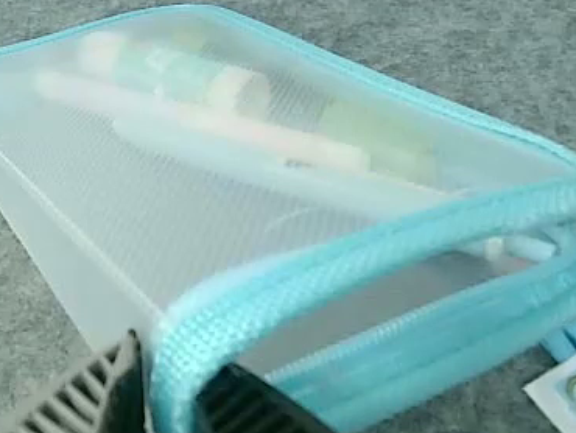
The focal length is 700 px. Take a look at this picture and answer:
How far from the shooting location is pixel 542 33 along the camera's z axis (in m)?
0.275

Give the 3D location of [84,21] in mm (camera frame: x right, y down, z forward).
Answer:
(-85, -82, 292)

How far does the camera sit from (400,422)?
18.6 centimetres

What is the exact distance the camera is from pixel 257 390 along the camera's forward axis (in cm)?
10.8

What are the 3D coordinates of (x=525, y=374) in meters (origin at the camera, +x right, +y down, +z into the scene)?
(0.063, 0.042, 0.192)

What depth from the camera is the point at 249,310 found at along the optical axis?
112 mm

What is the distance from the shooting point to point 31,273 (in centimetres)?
21.6

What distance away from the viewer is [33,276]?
215mm

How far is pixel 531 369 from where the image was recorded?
7.59 inches

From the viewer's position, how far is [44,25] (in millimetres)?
290

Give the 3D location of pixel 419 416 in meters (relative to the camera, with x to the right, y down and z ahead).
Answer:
(0.034, 0.052, 0.187)

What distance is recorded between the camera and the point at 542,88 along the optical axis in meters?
0.260
